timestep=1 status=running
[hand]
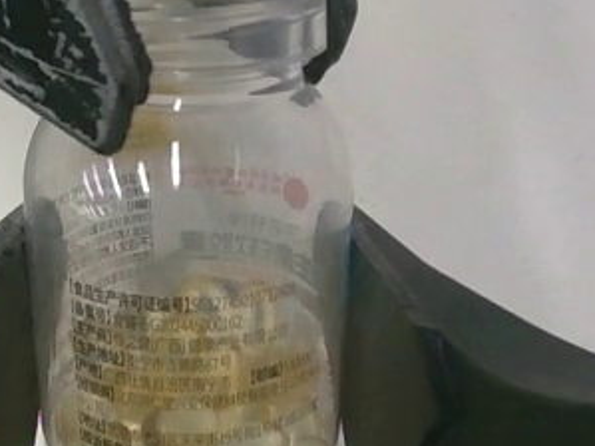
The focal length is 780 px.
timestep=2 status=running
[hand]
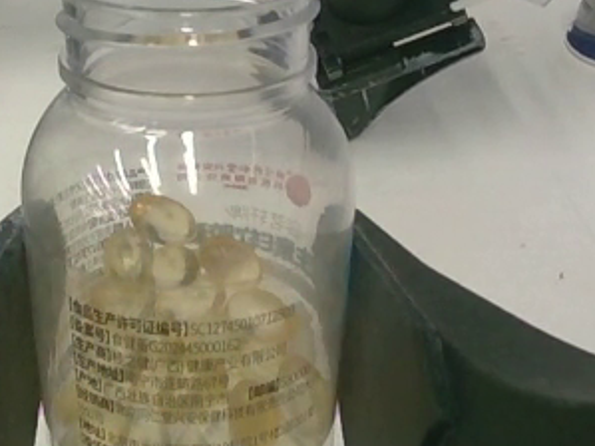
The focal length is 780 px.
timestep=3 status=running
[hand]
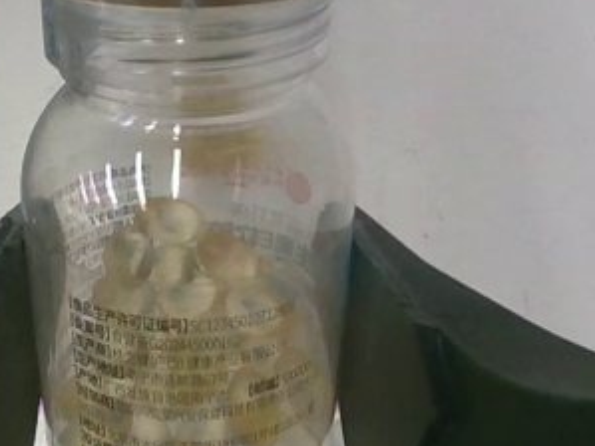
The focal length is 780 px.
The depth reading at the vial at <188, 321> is 103 millimeters.
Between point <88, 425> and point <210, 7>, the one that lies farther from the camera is point <88, 425>.
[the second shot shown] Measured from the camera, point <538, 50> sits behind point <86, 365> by 524 millimeters.
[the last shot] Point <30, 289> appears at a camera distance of 117 millimeters.
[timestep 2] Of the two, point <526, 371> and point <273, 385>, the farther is point <273, 385>.
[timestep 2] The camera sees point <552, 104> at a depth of 594 millimeters.
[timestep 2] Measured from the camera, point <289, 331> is 113 millimeters away.
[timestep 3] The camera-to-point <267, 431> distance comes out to 117 millimeters.
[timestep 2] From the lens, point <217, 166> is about 104 millimeters away.
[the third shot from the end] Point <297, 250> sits 112 millimeters from the camera.
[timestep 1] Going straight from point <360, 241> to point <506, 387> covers 56 millimeters.
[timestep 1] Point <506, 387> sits 69 millimeters from the camera.
